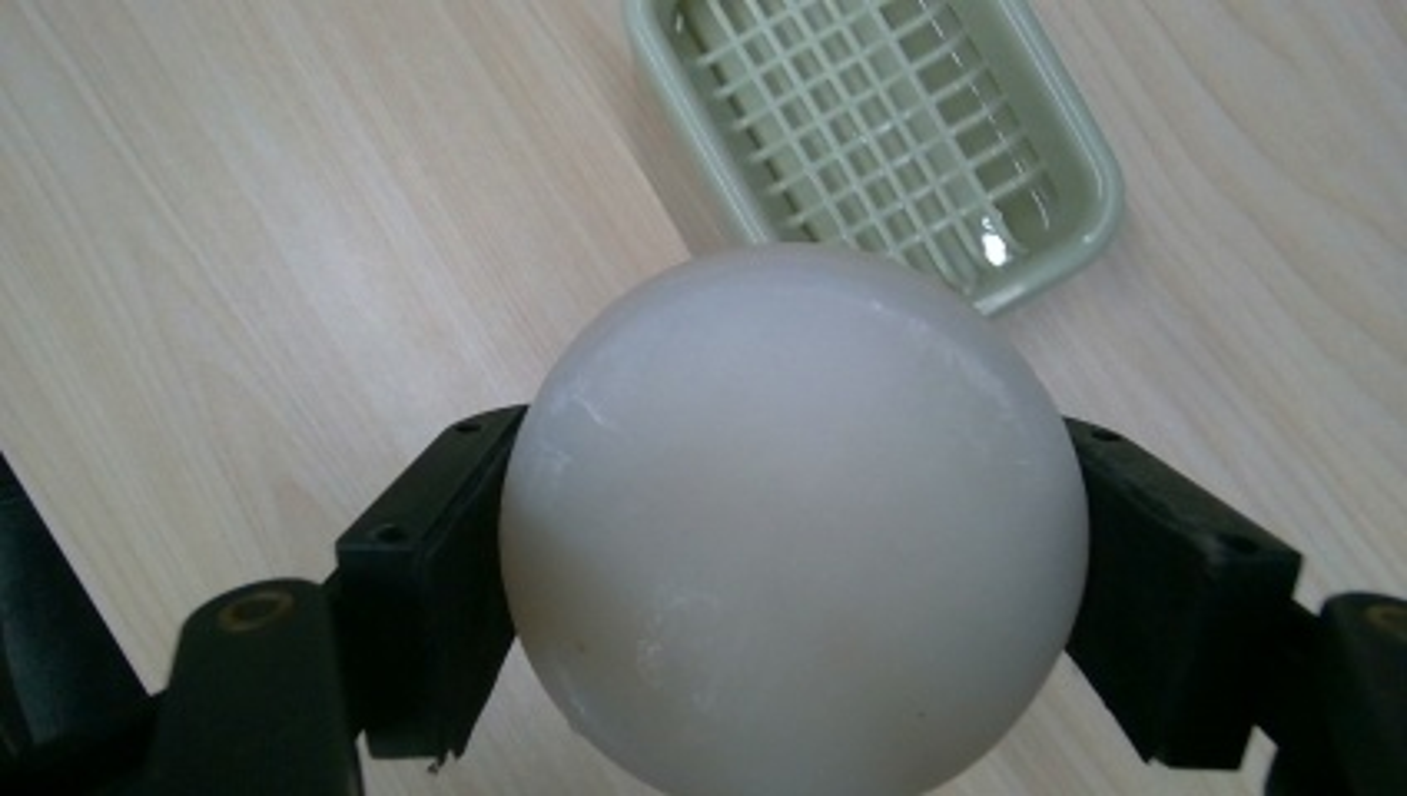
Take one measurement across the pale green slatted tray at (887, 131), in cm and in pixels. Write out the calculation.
True size ≈ 11.2 cm
Opposite edges: (665, 155), (1110, 155)
Size in pixels = 1110 − 665 = 445 px
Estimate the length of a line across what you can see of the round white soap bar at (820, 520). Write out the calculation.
True size ≈ 6.3 cm
Opposite edges: (502, 520), (1083, 520)
Size in pixels = 1083 − 502 = 581 px
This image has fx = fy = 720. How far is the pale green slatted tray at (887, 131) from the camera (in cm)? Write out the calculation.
Depth = focal length × true size ÷ size in pixels = 720 × 11.2 ÷ 445 = 18.1 cm
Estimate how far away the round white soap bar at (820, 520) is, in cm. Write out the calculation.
Depth = focal length × true size ÷ size in pixels = 720 × 6.3 ÷ 581 = 7.8 cm
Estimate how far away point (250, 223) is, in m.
0.213
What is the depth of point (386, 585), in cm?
6.6
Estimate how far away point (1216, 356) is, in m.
0.197
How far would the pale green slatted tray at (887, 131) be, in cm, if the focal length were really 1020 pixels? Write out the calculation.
Depth = focal length × true size ÷ size in pixels = 1020 × 11.2 ÷ 445 = 25.7 cm
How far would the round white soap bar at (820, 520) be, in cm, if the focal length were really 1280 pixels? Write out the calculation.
Depth = focal length × true size ÷ size in pixels = 1280 × 6.3 ÷ 581 = 13.9 cm
